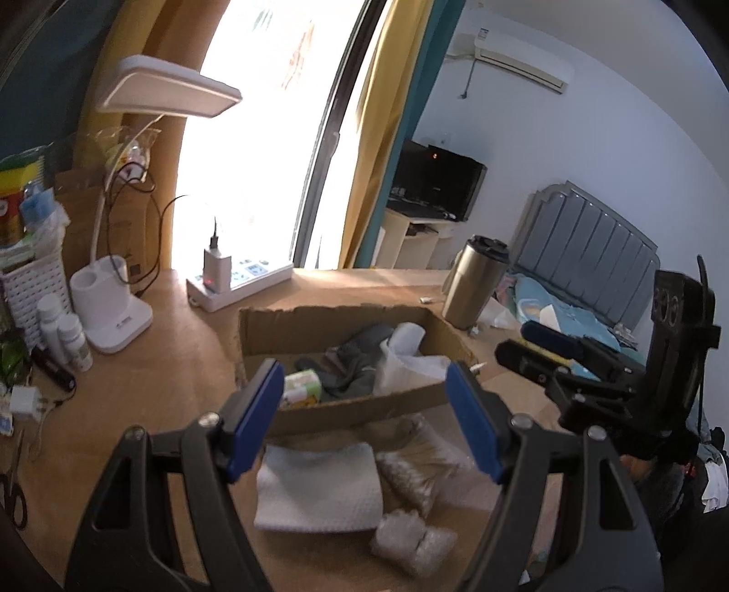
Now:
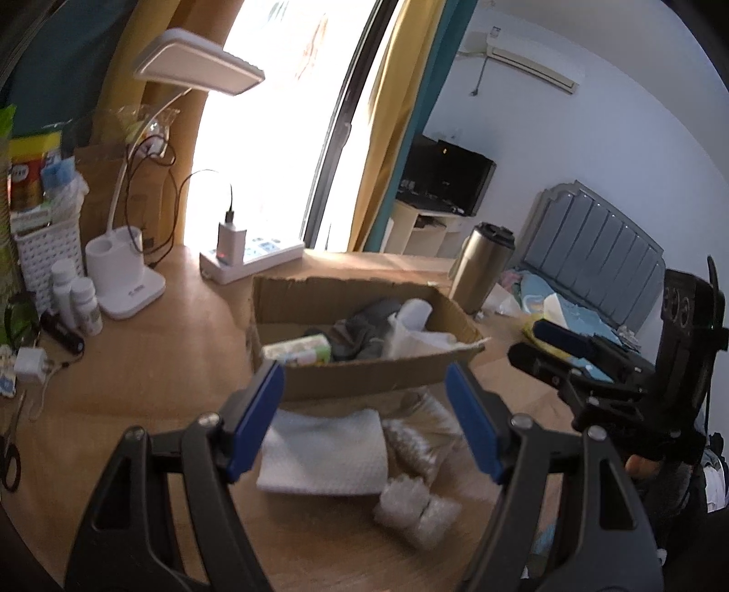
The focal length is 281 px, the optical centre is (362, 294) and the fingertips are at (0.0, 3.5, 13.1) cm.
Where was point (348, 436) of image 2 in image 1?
[342, 473]
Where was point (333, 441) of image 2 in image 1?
[328, 477]
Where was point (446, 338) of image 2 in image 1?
[440, 361]
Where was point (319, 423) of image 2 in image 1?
[314, 458]
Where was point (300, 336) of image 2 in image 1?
[289, 371]
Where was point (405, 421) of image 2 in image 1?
[400, 453]
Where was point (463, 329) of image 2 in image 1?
[458, 352]
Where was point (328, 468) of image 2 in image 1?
[324, 507]
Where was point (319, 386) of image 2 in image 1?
[312, 422]
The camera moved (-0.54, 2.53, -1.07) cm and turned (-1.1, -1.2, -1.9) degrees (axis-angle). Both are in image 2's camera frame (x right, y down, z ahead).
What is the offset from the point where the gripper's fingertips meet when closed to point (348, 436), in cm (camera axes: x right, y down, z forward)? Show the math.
In image 1: (342, 473)
Lens distortion: too large to triangulate
Depth ≈ 20.5 cm
Right of the camera ≈ -1.1 cm
Down from the camera ≈ 11.5 cm
From the fingertips = (right, down, depth) − fingertips = (-1.1, 11.5, 20.5) − (0.0, 3.5, 13.1) = (-1.1, 8.0, 7.4) cm
Between the fingers? no
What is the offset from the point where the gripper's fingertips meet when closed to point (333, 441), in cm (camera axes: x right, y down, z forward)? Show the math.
In image 1: (328, 477)
Lens distortion: too large to triangulate
Depth ≈ 20.0 cm
Right of the camera ≈ -2.3 cm
Down from the camera ≈ 11.7 cm
From the fingertips = (right, down, depth) − fingertips = (-2.3, 11.7, 20.0) − (0.0, 3.5, 13.1) = (-2.3, 8.2, 6.9) cm
Between the fingers? no
